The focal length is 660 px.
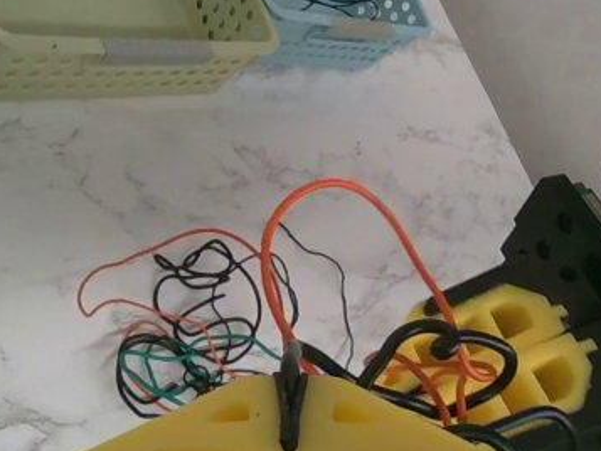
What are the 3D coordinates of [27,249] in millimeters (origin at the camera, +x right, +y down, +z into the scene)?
(-166, 15, 395)

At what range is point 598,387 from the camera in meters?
0.176

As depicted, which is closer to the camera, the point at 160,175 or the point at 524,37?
the point at 160,175

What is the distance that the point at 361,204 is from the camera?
1.940 ft

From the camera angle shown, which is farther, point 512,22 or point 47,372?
point 512,22

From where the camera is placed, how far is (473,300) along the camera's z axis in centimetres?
19.4

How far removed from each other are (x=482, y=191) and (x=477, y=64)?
253mm

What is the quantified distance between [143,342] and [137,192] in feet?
0.350

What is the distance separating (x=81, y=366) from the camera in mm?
388

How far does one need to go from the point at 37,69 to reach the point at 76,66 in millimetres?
24

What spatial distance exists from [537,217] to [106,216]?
0.990 feet

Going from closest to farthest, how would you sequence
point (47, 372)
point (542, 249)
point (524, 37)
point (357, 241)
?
point (542, 249)
point (47, 372)
point (357, 241)
point (524, 37)

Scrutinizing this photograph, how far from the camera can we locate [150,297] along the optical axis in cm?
43.2

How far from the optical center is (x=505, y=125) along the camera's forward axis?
877mm

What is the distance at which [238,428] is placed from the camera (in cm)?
7.6

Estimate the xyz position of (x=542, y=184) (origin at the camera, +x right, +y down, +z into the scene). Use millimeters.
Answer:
(78, -13, 213)

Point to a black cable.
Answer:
(288, 392)

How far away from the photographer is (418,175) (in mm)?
660
